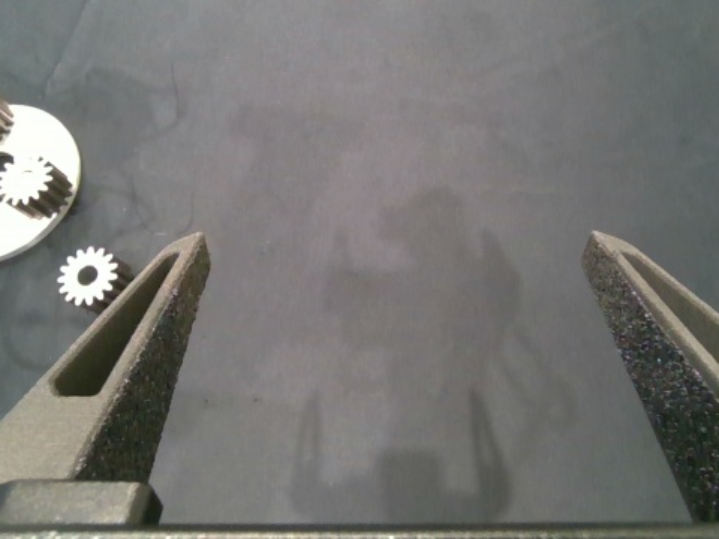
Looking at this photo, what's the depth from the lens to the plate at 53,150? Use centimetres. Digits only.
38.3
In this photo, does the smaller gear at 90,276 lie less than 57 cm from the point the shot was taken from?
yes
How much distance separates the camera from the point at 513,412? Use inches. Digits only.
12.3
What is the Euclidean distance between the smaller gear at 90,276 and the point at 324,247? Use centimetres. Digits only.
16.5
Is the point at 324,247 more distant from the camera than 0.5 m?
no
